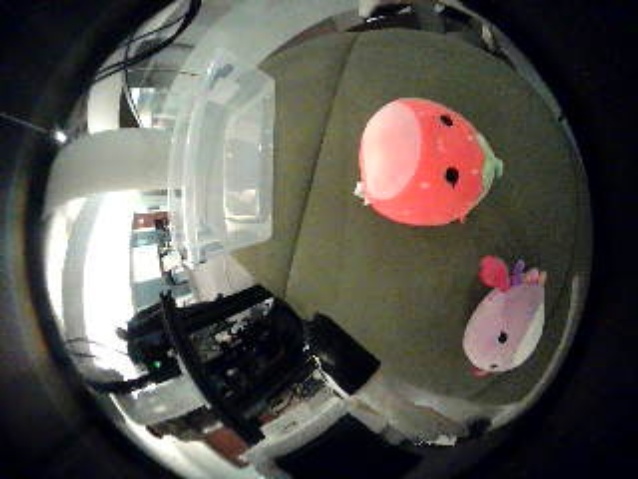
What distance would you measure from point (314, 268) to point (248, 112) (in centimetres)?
33.2

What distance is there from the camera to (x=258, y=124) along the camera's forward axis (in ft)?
0.792

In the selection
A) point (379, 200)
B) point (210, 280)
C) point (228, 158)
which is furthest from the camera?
point (210, 280)

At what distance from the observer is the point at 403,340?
0.202 m

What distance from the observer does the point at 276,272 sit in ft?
1.179

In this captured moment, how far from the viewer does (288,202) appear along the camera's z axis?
301 mm

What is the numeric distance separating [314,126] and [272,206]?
18.4 cm

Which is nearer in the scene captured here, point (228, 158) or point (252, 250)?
point (228, 158)

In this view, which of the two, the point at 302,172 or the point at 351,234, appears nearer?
the point at 351,234

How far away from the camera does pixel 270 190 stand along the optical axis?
0.301m

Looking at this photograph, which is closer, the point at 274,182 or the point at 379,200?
the point at 379,200

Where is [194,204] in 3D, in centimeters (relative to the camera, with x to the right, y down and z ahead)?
(-16.6, -4.3, 16.4)

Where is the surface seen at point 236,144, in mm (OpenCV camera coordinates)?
(-138, -156, 210)

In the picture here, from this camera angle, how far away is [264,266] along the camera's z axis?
38.6 centimetres

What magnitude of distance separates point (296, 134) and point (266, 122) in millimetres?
74

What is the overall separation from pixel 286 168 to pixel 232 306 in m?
0.413

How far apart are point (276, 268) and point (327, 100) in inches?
15.01

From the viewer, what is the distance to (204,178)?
173 millimetres

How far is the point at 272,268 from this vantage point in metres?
0.366

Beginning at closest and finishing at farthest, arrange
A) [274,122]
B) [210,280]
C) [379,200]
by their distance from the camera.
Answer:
[379,200], [274,122], [210,280]

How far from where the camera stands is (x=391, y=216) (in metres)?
0.137

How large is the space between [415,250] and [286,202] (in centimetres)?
25.1

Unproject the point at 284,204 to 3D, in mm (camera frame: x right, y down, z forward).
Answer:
(-70, -67, 308)
